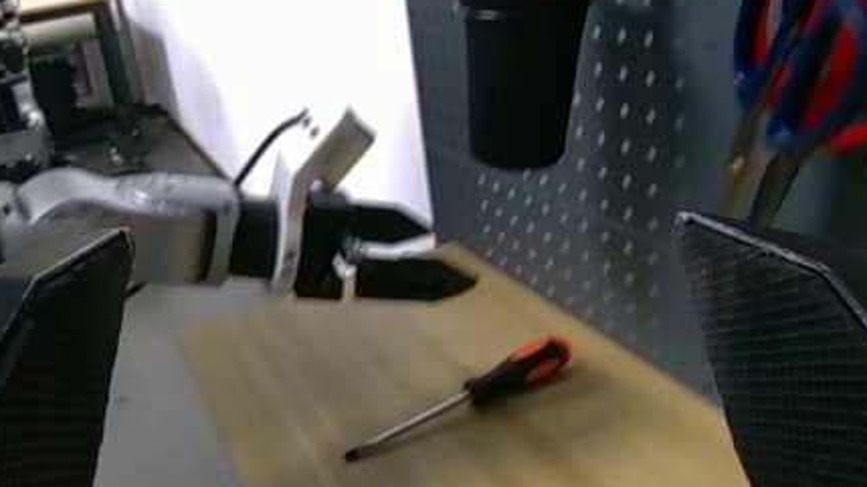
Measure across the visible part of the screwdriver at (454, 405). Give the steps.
Real size ≈ 17.9 cm
Endpoints: (345, 460), (568, 349)
Size in the image = √((568 - 345)² + (460 - 349)²) = 249 px
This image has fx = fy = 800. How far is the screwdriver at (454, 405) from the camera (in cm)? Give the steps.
Depth = focal length × real size / size in the image = 800 × 17.9 / 249 = 57.5 cm
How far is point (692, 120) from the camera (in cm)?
44.4
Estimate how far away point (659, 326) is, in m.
0.533
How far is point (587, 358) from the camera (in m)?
0.582
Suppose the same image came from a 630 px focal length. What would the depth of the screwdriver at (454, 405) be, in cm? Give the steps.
Depth = focal length × real size / size in the image = 630 × 17.9 / 249 = 45.3 cm
